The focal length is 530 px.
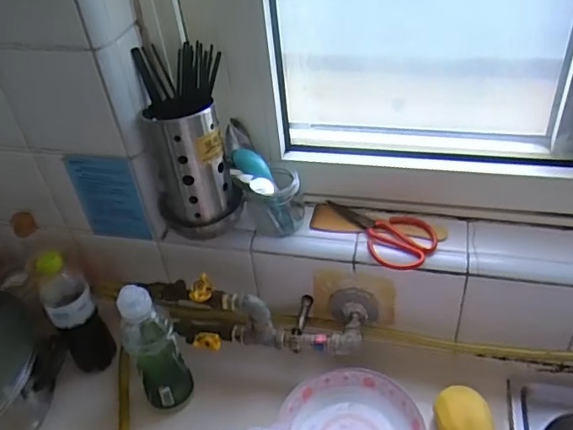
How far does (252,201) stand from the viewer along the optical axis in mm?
776

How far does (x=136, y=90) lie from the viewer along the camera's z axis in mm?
706

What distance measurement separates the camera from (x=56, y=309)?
763 mm

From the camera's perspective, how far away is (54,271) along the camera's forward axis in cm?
74.0

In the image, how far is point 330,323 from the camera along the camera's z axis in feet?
2.69

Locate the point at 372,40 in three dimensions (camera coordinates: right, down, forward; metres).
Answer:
(0.113, -0.231, 0.705)

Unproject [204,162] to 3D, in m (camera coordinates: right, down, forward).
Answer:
(-0.110, -0.070, 0.716)

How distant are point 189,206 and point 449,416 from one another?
1.465 ft

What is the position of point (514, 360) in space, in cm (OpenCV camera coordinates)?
(34.2, 21.8, 79.9)

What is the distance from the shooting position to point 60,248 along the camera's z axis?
2.859ft

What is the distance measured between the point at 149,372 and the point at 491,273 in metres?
0.48

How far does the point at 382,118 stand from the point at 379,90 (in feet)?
0.14

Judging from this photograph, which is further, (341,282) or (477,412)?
(341,282)

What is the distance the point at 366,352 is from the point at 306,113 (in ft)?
1.20

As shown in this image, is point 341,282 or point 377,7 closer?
point 377,7

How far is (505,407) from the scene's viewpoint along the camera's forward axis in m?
0.74

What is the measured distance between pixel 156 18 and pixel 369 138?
0.34 m

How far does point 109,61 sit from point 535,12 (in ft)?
1.72

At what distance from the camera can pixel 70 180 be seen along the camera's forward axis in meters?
0.79

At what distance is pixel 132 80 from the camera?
698 millimetres

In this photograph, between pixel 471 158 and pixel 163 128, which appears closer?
pixel 163 128
